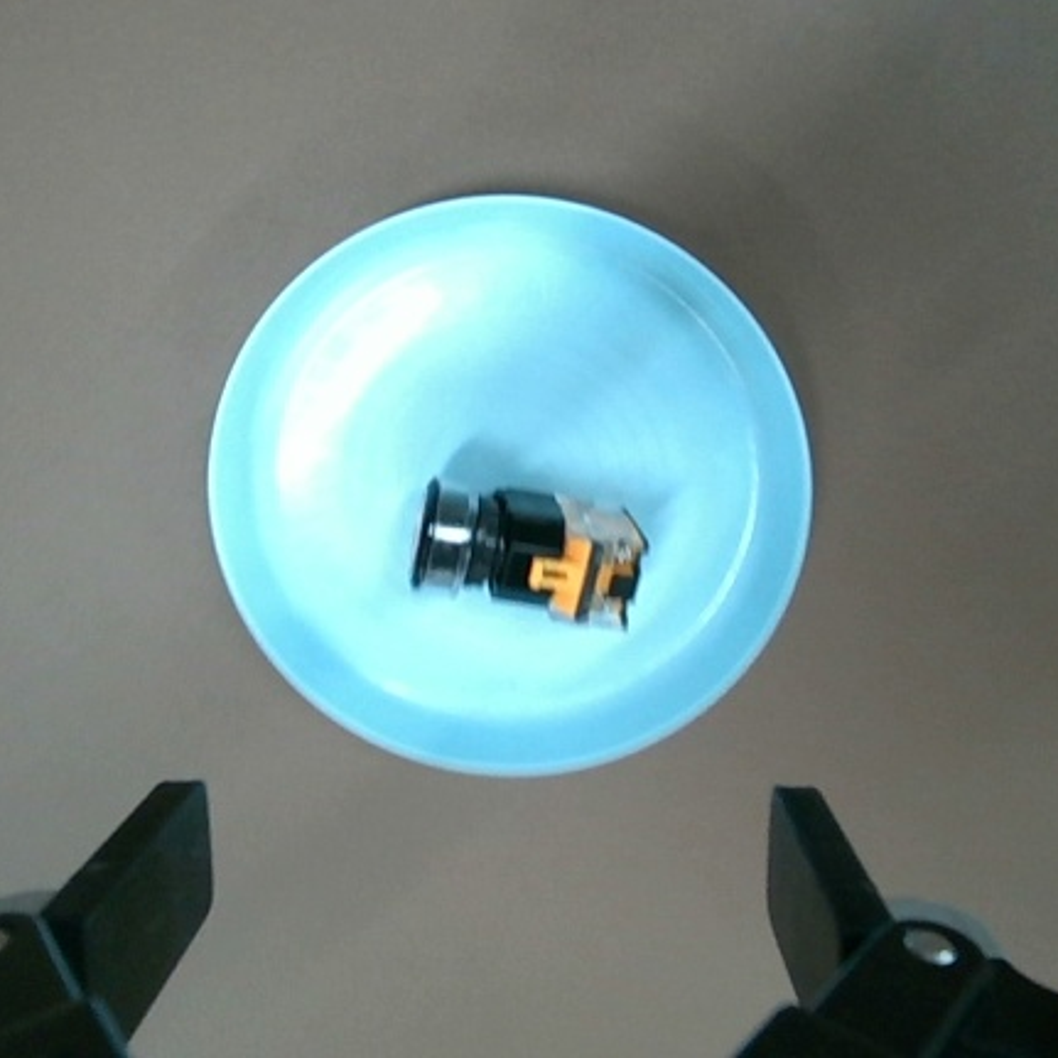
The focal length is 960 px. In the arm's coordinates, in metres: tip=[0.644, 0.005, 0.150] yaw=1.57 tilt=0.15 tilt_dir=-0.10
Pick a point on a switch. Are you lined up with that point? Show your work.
Switch: pixel (529, 556)
Where the gripper would land: (518, 596)
Gap right in the picture ≈ 0.003 m
Gap up in the picture ≈ 0.013 m
Picture right, in the arm's axes = (cos(yaw), sin(yaw)) = (cos(1.57), sin(1.57)) = (0.001, 1.000)
Picture up, in the arm's axes = (-sin(yaw), cos(yaw)) = (-1.000, 0.001)
Move = gap right × picture right + gap up × picture up = 0.003 × (0.001, 1.000) + 0.013 × (-1.000, 0.001) = (-0.013, 0.003) m
Goal = tip + move = (0.644, 0.005) + (-0.013, 0.003) = (0.631, 0.008) m
Distance to move = √((-0.013)² + 0.003²) = 0.013 m
Lined up (within 0.02 m)? 0.013 < 0.02, so yes
